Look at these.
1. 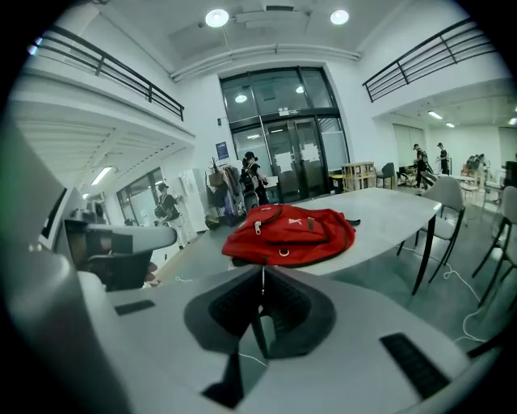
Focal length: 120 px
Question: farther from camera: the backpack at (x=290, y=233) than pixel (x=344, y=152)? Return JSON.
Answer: {"result": false}

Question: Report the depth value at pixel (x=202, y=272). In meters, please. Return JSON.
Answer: {"result_m": 1.49}

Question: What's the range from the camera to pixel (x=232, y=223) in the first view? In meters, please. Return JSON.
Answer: {"result_m": 2.90}

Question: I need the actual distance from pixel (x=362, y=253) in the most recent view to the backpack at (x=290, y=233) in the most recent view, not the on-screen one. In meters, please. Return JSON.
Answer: {"result_m": 0.23}

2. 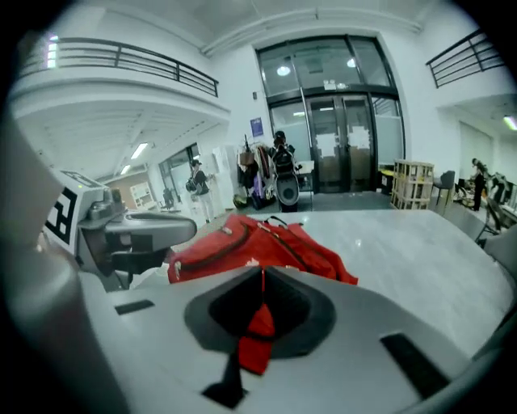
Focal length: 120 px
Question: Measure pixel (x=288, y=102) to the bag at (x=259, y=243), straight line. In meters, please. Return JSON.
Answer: {"result_m": 3.54}

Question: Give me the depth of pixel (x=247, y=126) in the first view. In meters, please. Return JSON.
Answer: {"result_m": 3.13}

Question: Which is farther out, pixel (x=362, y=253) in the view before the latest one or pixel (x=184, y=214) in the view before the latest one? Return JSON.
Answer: {"result": "pixel (x=184, y=214) in the view before the latest one"}

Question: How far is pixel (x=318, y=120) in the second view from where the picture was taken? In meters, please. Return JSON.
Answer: {"result_m": 2.45}

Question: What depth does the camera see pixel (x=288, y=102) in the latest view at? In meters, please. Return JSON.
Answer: {"result_m": 2.50}

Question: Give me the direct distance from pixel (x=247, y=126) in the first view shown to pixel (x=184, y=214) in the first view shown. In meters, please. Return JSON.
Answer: {"result_m": 2.99}

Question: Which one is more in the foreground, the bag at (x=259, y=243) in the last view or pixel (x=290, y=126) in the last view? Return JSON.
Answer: {"result": "bag at (x=259, y=243) in the last view"}

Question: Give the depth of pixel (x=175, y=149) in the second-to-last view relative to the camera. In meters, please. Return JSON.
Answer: {"result_m": 2.90}

